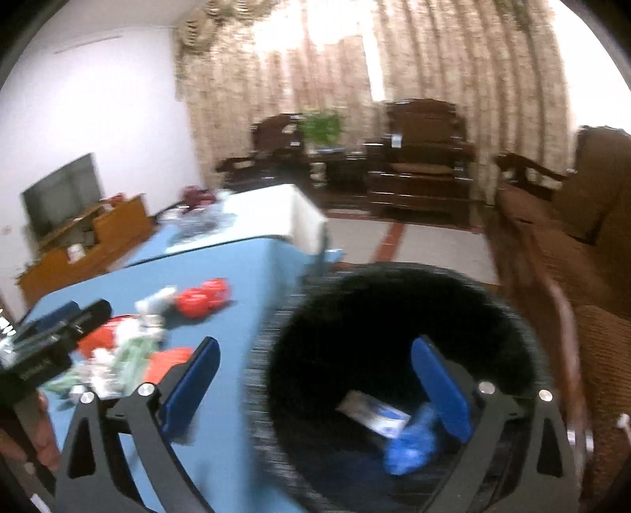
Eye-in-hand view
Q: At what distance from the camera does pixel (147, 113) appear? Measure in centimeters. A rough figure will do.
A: The depth is 240 cm.
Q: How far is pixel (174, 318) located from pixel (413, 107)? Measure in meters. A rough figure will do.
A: Looks like 2.42 m.
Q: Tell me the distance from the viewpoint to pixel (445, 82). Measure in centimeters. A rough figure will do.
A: It's roughly 153 cm from the lens.
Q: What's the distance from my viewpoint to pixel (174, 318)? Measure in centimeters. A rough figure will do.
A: I'd say 37 cm.
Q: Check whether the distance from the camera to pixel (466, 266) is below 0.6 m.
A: no
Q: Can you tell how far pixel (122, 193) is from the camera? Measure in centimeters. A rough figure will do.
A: The camera is 227 cm from pixel (122, 193).
